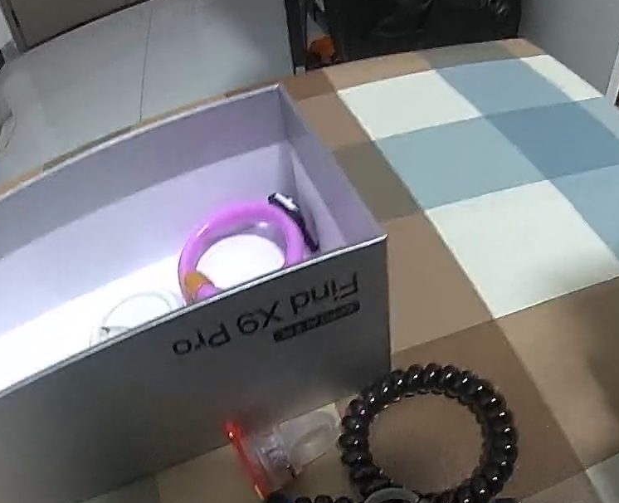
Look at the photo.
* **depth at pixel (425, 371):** 6.0 inches
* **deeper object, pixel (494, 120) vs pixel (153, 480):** pixel (494, 120)
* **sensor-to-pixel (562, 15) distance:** 16.7 inches
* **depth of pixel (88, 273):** 8.1 inches
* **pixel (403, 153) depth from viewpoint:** 9.8 inches
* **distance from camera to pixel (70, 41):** 76.7 inches
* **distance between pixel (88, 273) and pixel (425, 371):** 5.7 inches
